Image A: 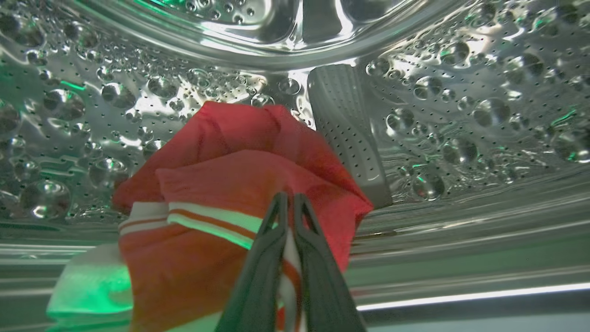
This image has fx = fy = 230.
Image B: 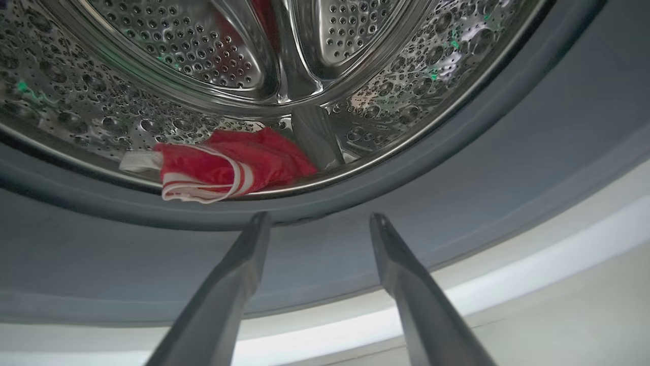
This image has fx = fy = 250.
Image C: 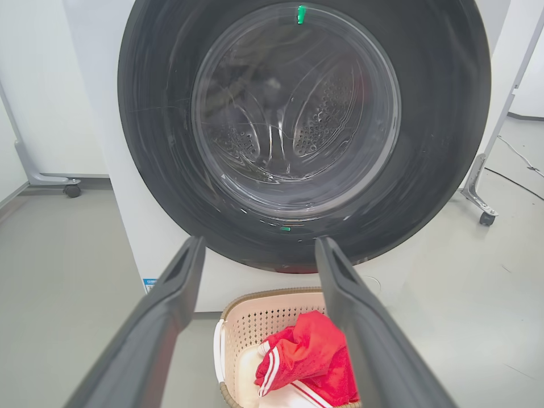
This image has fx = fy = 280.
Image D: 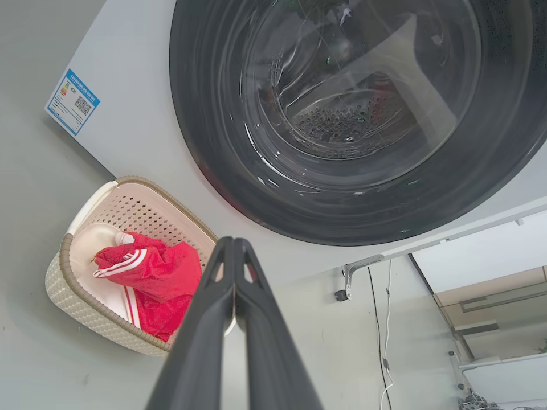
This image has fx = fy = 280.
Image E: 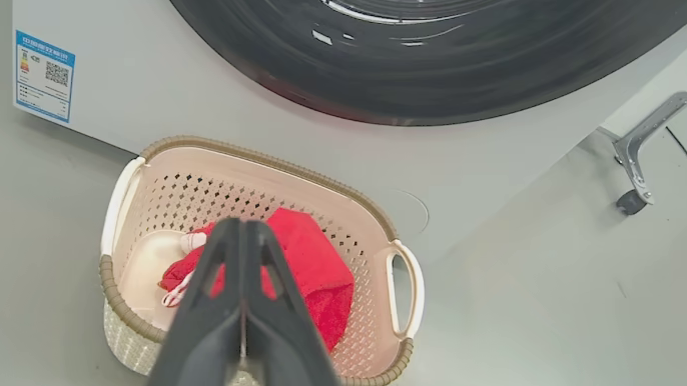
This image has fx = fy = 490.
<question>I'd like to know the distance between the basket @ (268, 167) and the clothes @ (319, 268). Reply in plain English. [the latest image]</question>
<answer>Straight-line distance, the basket @ (268, 167) to the clothes @ (319, 268): 11.6 cm.</answer>
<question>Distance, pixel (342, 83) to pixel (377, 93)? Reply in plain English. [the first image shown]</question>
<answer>The distance of pixel (342, 83) from pixel (377, 93) is about 4.3 cm.</answer>
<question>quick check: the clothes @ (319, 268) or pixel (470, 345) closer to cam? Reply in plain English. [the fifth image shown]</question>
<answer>Between the clothes @ (319, 268) and pixel (470, 345), the lens is nearest to the clothes @ (319, 268).</answer>
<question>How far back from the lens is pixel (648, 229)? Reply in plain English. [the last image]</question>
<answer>Pixel (648, 229) is at a depth of 114.9 cm.</answer>
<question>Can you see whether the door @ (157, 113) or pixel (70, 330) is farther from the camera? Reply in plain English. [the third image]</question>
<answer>Between pixel (70, 330) and the door @ (157, 113), the one that lies farther from the camera is pixel (70, 330).</answer>
